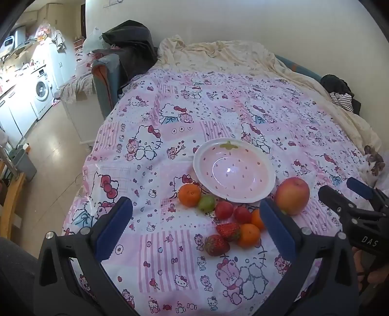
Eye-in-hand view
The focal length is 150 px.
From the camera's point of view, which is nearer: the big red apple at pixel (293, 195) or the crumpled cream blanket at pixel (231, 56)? The big red apple.
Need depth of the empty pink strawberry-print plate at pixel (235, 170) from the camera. 35.5cm.
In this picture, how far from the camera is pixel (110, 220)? 7.3cm.
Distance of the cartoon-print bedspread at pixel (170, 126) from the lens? 42.1cm.
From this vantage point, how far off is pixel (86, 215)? 19.6cm.
